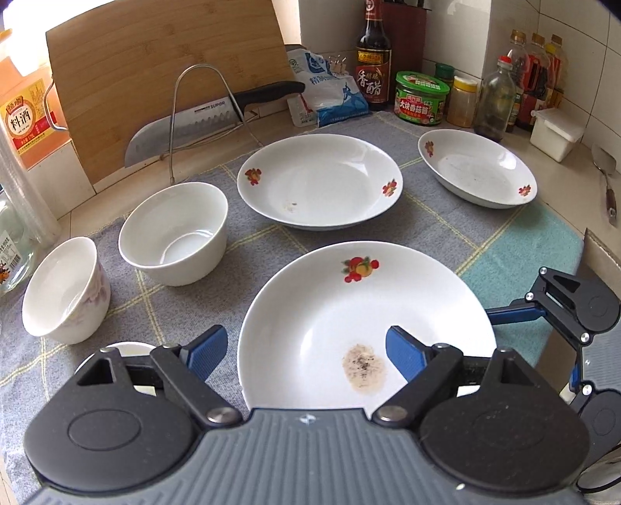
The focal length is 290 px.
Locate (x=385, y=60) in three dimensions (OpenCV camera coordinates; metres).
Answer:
(0.143, -0.366, 0.422)

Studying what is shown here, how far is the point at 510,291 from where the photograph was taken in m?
0.234

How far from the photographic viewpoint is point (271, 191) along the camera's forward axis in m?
0.328

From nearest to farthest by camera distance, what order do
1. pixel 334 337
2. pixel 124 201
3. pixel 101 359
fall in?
pixel 101 359
pixel 334 337
pixel 124 201

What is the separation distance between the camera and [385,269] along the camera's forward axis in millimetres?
237

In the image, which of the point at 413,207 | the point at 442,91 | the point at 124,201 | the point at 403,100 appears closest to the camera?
the point at 413,207

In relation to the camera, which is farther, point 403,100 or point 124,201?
point 403,100

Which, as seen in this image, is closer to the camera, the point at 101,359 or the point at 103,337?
the point at 101,359

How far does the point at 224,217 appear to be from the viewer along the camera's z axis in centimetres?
23.4

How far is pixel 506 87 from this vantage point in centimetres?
35.0

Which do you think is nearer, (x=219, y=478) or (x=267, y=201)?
(x=219, y=478)

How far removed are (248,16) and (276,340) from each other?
46.2cm

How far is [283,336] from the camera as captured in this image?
0.676 ft

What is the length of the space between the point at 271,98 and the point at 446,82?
14.03 inches

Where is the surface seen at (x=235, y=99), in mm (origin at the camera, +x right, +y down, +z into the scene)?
(-104, -233, 362)

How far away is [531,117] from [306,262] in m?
0.679

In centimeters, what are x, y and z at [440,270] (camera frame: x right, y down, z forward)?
(10.8, 0.8, 21.7)

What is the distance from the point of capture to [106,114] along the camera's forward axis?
273mm

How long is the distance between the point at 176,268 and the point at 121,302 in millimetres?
97

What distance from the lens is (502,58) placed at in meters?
0.325

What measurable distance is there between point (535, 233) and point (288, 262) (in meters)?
0.309

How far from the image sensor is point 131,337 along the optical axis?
220mm

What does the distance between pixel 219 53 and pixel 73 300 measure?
14.99 inches
